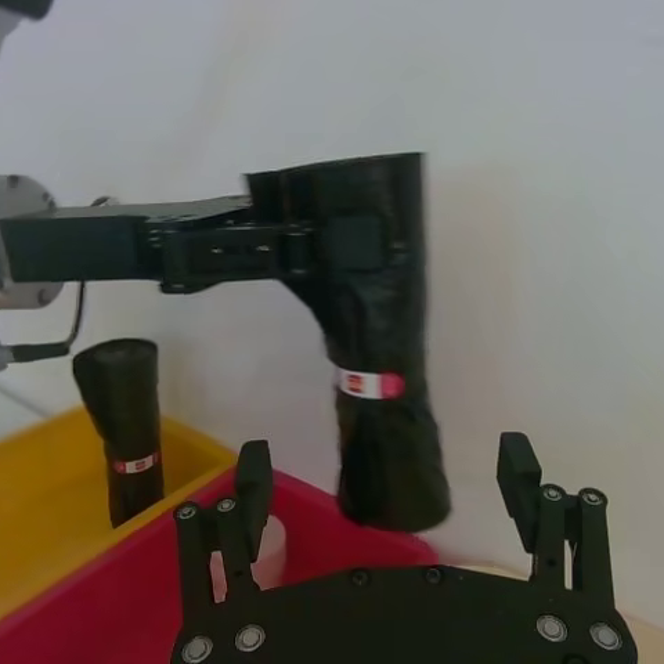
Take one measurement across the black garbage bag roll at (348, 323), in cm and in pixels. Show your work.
True size ≈ 14.7 cm
Endpoints: (334, 162), (367, 524)
Size in the image = sqrt((367 - 334)^2 + (524 - 162)^2) = 364 px
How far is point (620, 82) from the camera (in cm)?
26.0
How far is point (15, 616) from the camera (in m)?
0.295
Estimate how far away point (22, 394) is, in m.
0.631
